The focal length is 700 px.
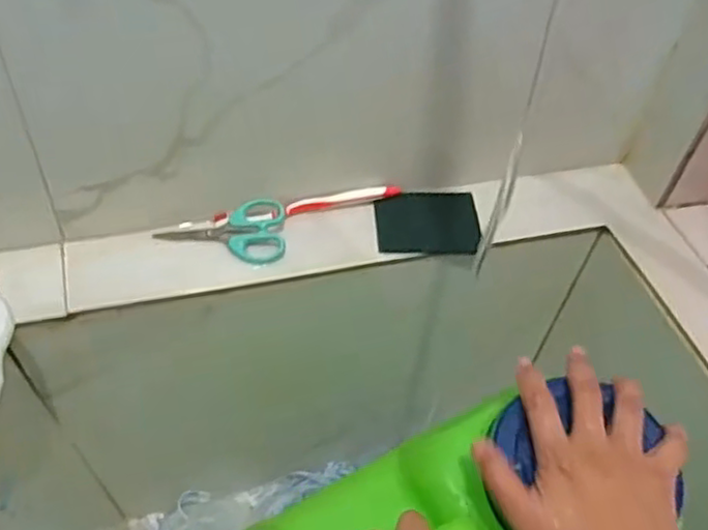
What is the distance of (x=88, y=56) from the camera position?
20.77 inches

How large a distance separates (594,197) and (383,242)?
0.246 meters

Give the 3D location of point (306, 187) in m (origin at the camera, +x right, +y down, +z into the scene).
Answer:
(-0.047, -0.076, 0.688)

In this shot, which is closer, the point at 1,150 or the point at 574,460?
the point at 574,460

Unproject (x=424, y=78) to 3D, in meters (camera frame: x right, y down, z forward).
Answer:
(0.066, -0.173, 0.645)

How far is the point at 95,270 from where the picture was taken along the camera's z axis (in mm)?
630

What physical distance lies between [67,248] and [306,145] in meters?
0.242

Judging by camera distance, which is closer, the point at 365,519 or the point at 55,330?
the point at 365,519

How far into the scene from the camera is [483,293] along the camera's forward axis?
0.889m

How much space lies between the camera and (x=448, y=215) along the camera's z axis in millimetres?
685

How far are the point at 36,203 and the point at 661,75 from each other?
60.3cm

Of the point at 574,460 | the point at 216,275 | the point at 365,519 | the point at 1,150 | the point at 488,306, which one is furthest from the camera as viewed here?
the point at 488,306

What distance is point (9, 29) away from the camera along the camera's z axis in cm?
49.6

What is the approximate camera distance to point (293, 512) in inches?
18.92

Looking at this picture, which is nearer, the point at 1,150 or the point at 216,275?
the point at 1,150

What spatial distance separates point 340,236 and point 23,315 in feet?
0.946

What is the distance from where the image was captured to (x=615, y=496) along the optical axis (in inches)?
15.86

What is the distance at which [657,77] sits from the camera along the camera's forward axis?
2.272 ft

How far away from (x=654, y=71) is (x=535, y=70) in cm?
12.1

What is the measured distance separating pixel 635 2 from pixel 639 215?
0.213 m

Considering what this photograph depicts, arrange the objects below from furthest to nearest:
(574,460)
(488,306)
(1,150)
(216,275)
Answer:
(488,306) > (216,275) > (1,150) > (574,460)

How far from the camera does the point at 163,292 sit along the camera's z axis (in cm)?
62.9

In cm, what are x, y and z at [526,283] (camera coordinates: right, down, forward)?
(21.4, 2.3, 86.6)
